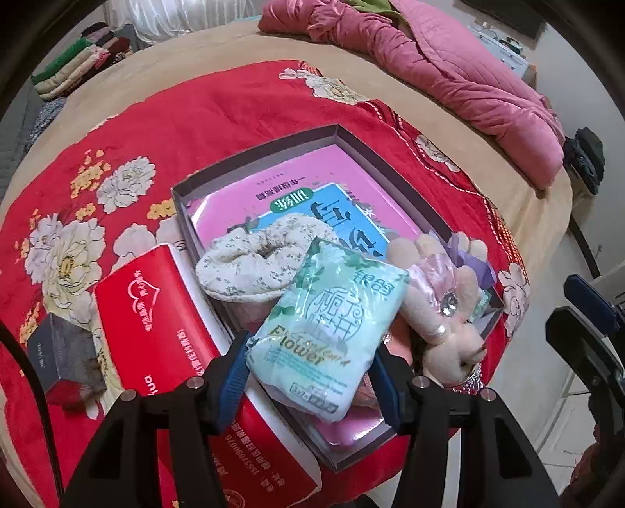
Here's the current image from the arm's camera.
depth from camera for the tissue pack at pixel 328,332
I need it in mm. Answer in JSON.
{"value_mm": 94}
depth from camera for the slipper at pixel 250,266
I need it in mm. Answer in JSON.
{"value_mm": 143}
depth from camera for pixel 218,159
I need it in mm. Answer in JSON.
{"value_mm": 275}
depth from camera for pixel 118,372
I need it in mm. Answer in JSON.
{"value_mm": 97}
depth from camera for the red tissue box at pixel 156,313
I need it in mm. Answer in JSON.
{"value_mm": 115}
